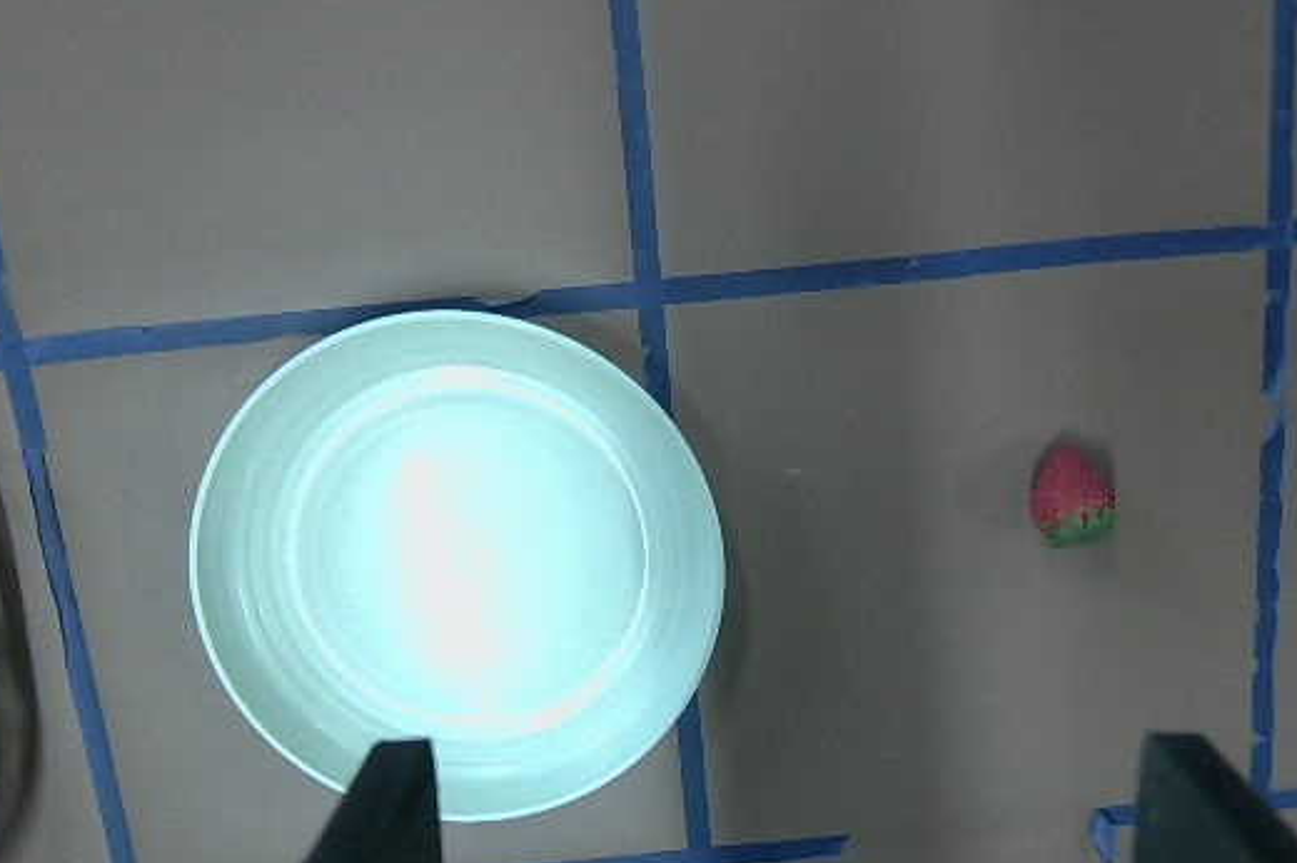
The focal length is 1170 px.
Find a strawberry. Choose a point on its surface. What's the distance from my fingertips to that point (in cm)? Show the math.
Where the fingertips would meet: pixel (785, 768), depth ≈ 15.9 cm
Strawberry: pixel (1071, 495), depth ≈ 44.1 cm
Forward = object depth − fingertip depth = 44.1 − 15.9 = 28.2 cm
Right of the fingertips ≈ 12.8 cm
Down from the fingertips ≈ -3.5 cm
Distance = √(forward² + right² + down²) = √(28.2² + 12.8² + (-3.5)²) = 31.2 cm
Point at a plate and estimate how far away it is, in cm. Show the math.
Pixel: (457, 549)
Opposite edges: (200, 493), (718, 634)
Span in pixels = √((718 − 200)² + (634 − 493)²) = 537 px
Physical span ≈ 20.0 cm
Depth = focal length × physical span ÷ span in pixels = 1170 × 20.0 ÷ 537 = 43.6 cm
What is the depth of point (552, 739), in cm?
46.9
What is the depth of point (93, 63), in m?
0.413
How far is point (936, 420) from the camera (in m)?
0.454
